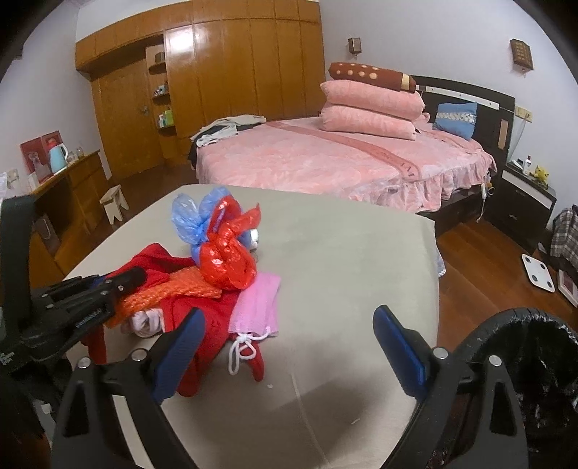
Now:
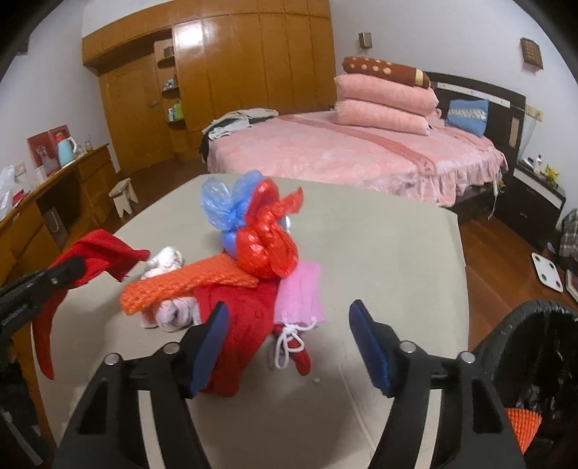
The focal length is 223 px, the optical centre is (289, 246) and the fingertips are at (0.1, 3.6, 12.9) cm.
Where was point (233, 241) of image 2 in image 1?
[198, 255]
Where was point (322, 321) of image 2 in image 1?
[275, 331]
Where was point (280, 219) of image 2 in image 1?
[239, 234]
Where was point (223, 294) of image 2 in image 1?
[186, 305]
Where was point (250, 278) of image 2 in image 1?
[214, 289]
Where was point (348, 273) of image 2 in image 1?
[308, 284]
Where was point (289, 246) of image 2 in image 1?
[247, 259]
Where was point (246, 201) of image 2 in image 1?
[210, 217]
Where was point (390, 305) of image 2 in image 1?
[346, 315]
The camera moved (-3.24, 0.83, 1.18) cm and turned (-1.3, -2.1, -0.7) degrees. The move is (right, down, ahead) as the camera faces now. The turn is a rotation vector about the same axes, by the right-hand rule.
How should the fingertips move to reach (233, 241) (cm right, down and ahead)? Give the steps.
Match in image 1: (198, 255)
Lens distortion: too large to triangulate
Depth ≈ 21.7 cm
Right of the camera ≈ -5.6 cm
Down from the camera ≈ -0.5 cm
Offset = (right, down, depth) − fingertips = (-5.6, -0.5, 21.7) − (0.1, 3.6, 12.9) = (-5.7, -4.1, 8.8) cm
Is that point where the fingertips would close? no
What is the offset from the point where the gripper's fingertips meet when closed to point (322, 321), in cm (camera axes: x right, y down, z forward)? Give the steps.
Match in image 1: (275, 331)
Lens distortion: small
Without the rotation = (275, 331) rotated by (1.3, 2.1, 0.7) degrees = (282, 325)
Disparity in x = 282 − 322 = -40 px
Pixels from centre = 282 − 289 = -7 px
Depth = (focal length × move right − pixels from centre × move ahead) ÷ disparity = (223 × (-3.24) − (-7) × 1.18) ÷ (-40) = (-722.52 − (-8.26)) ÷ (-40) = -714.26 ÷ (-40) = 17.9 cm
Right of the camera ≈ 2.8 cm
Down from the camera ≈ 6.3 cm
Offset = (right, down, depth) − fingertips = (2.8, 6.3, 17.9) − (0.1, 3.6, 12.9) = (2.7, 2.7, 5.0) cm
Is that point where the fingertips would close? no
